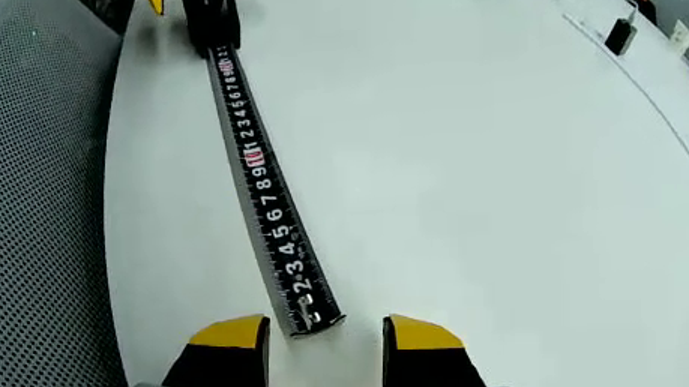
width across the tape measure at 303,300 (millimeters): 25
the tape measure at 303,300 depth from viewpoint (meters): 0.13
